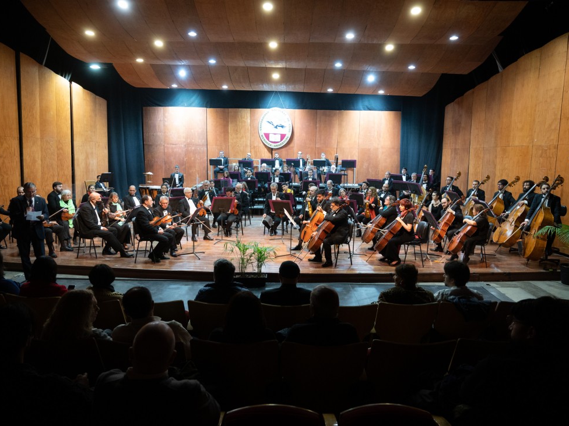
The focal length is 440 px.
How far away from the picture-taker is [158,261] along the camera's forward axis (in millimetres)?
7406

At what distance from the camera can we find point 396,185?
439 inches

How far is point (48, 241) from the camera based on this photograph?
7850mm

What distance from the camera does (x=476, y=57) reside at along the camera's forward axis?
37.2 ft

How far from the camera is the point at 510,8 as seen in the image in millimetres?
8556

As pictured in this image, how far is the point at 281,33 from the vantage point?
970cm

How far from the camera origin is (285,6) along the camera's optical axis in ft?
28.1

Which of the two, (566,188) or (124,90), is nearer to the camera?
(566,188)

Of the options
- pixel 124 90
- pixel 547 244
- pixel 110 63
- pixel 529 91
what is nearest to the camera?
pixel 547 244

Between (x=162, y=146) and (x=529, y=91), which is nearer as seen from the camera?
(x=529, y=91)

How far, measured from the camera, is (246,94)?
16.6 metres

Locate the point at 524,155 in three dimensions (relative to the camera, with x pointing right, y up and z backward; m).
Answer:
(5.50, 1.33, -10.01)

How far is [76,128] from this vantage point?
43.0ft

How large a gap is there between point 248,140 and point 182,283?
11.0m

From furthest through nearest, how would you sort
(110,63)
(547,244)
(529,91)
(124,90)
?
(124,90), (110,63), (529,91), (547,244)

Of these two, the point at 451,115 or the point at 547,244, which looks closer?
the point at 547,244

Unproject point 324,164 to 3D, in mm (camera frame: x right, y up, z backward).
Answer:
(1331, 1624, -14605)

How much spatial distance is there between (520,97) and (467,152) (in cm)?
364

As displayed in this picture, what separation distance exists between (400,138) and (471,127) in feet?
12.1

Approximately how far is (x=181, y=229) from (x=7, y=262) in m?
2.82

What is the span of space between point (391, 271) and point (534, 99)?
5.79 m

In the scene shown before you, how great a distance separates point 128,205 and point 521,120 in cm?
908

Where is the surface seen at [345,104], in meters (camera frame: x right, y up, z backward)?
(2.32, 4.15, -16.71)
